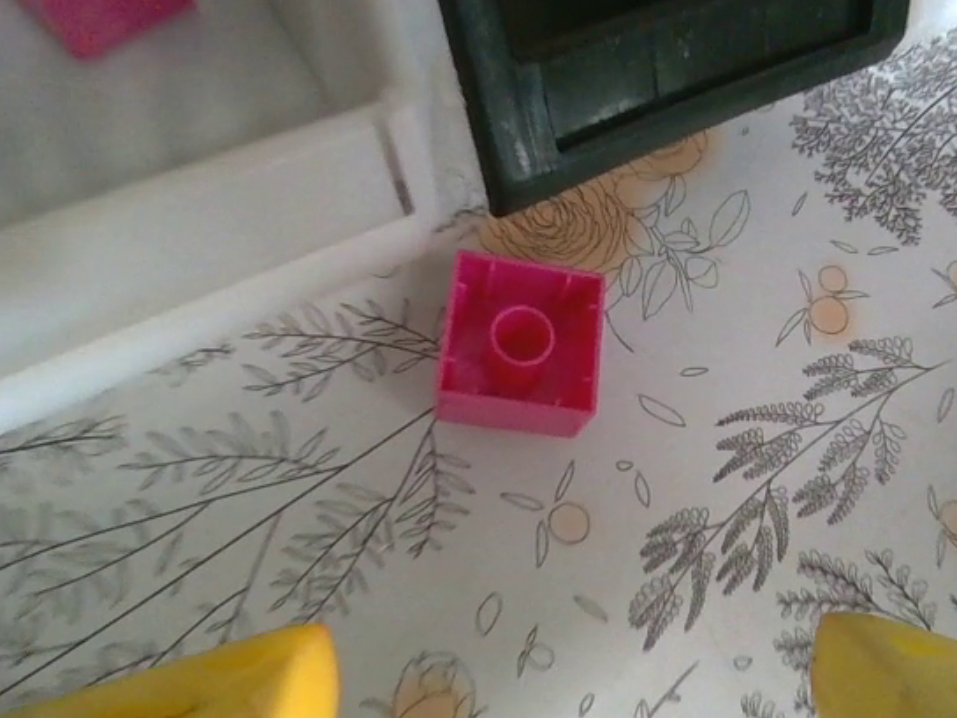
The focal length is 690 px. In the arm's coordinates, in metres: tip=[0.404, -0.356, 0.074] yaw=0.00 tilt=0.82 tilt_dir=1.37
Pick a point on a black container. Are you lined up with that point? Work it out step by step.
Black container: pixel (679, 51)
Where the gripper would land if it went straight down: (523, 653)
Offset right in the image ≈ 0.028 m
Offset up in the image ≈ 0.122 m
Image right, in the arm's axes = (cos(yaw), sin(yaw)) = (cos(0.00), sin(0.00)) = (1.000, 0.000)
Image up, in the arm's axes = (-sin(yaw), cos(yaw)) = (0.000, 1.000)
Move = offset right × image right + offset up × image up = 0.028 × (1.000, 0.000) + 0.122 × (0.000, 1.000) = (0.028, 0.122) m
Target = tip + move = (0.404, -0.356) + (0.028, 0.122) = (0.432, -0.234) m
Distance to move = √(0.028² + 0.122²) = 0.125 m
Lined up (within 0.02 m)? 0.125 ≥ 0.02, so no
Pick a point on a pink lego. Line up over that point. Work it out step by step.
Pink lego: pixel (521, 338)
Where the gripper would land if it went straight down: (523, 653)
Offset right in the image ≈ -0.003 m
Offset up in the image ≈ 0.062 m
Image right, in the arm's axes = (cos(yaw), sin(yaw)) = (cos(0.00), sin(0.00)) = (1.000, 0.000)
Image up, in the arm's axes = (-sin(yaw), cos(yaw)) = (0.000, 1.000)
Move = offset right × image right + offset up × image up = -0.003 × (1.000, 0.000) + 0.062 × (0.000, 1.000) = (-0.003, 0.062) m
Target = tip + move = (0.404, -0.356) + (-0.003, 0.062) = (0.401, -0.294) m
Distance to move = √((-0.003)² + 0.062²) = 0.062 m
Lined up already (within 0.02 m)? 0.062 ≥ 0.02, so no
